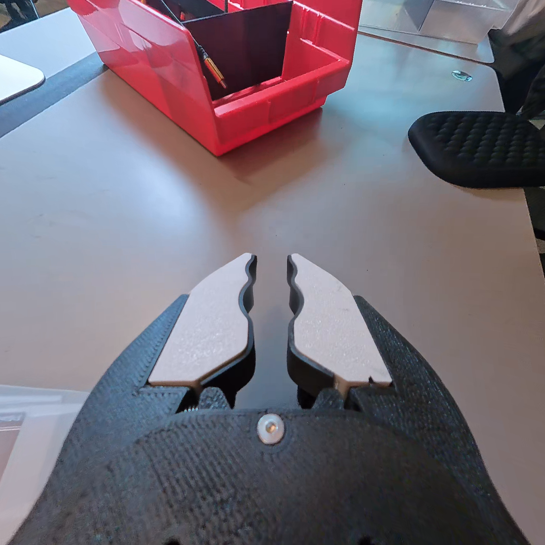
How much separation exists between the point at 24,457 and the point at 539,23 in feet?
3.779

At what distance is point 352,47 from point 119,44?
257 mm

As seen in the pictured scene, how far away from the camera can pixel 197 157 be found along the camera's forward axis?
254 mm

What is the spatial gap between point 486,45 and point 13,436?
2.942 feet

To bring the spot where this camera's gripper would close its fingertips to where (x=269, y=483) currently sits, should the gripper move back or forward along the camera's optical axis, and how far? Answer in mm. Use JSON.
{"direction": "back", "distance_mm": 102}

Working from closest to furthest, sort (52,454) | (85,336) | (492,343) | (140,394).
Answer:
(140,394), (52,454), (85,336), (492,343)

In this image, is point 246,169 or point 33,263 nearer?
point 33,263

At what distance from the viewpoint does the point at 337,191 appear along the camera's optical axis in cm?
24.7

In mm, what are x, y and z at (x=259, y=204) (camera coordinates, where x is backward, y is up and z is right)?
(-230, 69, -13)

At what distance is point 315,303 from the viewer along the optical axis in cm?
9.0

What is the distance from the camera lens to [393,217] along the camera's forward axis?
23.5cm

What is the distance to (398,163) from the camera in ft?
0.910

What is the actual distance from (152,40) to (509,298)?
0.380m

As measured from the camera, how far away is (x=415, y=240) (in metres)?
0.223

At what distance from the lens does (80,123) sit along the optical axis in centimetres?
26.3

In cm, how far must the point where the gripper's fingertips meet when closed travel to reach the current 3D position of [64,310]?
15.7

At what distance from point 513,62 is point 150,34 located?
994 millimetres

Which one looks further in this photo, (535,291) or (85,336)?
(535,291)

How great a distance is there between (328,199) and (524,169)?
0.757ft

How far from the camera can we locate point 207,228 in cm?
21.1

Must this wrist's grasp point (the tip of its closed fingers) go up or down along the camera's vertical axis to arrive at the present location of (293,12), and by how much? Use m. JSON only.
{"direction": "up", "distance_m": 0.313}

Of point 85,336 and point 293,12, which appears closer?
point 85,336

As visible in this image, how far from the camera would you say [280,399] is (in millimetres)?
151

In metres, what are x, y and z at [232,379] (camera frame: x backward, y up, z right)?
(-0.071, -0.033, -0.012)

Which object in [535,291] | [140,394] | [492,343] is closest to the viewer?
[140,394]

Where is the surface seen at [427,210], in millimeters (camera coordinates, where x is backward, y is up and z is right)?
(-244, 66, 165)

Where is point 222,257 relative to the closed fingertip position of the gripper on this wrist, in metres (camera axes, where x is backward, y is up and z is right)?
(-0.054, 0.004, -0.043)
